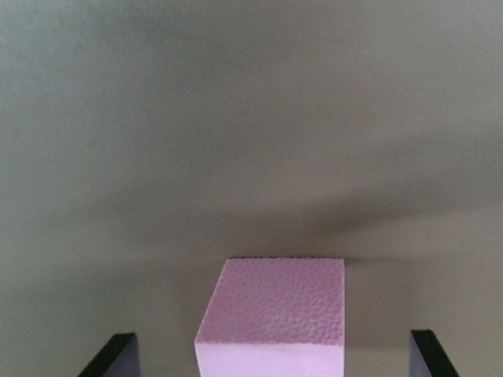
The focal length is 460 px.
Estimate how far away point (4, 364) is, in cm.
28.5
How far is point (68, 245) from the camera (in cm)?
24.1
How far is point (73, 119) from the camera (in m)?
0.208
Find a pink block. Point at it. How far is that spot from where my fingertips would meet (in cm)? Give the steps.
Where the fingertips would meet: pixel (275, 337), depth ≈ 16.4 cm
Pink block: pixel (270, 340), depth ≈ 18.0 cm
Ahead = object depth - fingertip depth = 18.0 - 16.4 = 1.6 cm
Right of the fingertips ≈ -0.3 cm
Down from the fingertips ≈ 0.7 cm
Distance = √(ahead² + right² + down²) = √(1.6² + (-0.3)² + 0.7²) = 1.8 cm
